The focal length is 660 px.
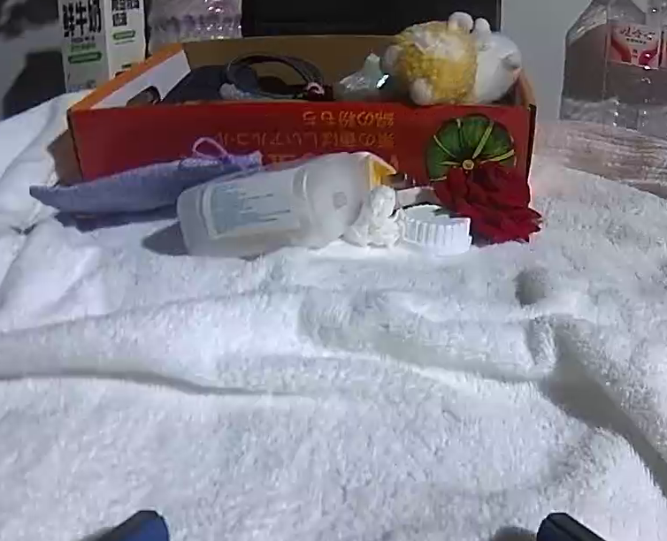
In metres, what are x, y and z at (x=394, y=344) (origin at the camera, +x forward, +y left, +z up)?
(0.229, -0.021, -0.026)

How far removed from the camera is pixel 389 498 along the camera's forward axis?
178 mm

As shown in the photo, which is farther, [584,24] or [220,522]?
[584,24]

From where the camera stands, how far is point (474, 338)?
8.99 inches

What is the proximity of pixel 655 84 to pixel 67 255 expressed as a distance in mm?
609

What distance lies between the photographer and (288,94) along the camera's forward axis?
574mm

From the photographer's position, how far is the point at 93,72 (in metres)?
0.681

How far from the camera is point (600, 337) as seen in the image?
0.215 m

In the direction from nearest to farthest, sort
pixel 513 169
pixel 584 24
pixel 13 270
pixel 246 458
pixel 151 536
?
pixel 151 536, pixel 246 458, pixel 13 270, pixel 513 169, pixel 584 24

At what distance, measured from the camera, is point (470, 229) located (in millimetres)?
366

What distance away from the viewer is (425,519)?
16.8cm

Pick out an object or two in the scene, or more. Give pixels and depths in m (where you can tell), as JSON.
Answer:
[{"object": "red flower", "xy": [490, 195], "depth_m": 0.358}, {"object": "plastic bottle", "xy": [279, 204], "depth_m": 0.322}, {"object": "yellow plush toy", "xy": [445, 65], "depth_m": 0.389}, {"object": "orange box", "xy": [300, 143]}, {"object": "purple pouch", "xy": [145, 183], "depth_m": 0.385}]

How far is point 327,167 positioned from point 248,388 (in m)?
0.149

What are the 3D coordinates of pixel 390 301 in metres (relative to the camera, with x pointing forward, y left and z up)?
(0.237, -0.021, -0.011)

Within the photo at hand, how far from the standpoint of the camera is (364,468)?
0.191m

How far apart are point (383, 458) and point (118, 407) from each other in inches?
3.73

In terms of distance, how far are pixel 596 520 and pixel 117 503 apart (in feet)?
0.456

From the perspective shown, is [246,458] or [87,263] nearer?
[246,458]
